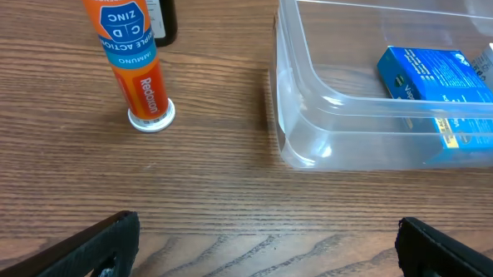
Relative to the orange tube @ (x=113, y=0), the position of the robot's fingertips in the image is lower.
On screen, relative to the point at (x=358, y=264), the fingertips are higher.
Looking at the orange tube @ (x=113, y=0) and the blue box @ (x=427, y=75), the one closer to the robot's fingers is the orange tube.
